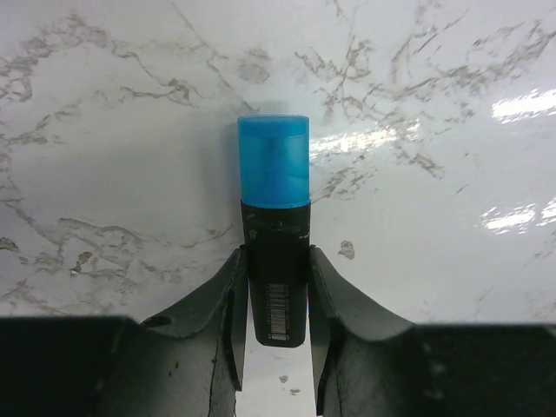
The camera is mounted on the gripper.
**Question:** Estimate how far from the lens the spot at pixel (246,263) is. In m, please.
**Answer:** 0.129

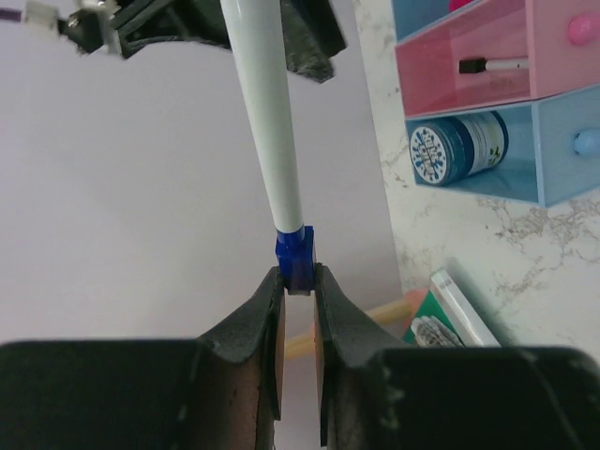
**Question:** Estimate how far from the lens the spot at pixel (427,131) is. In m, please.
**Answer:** 0.355

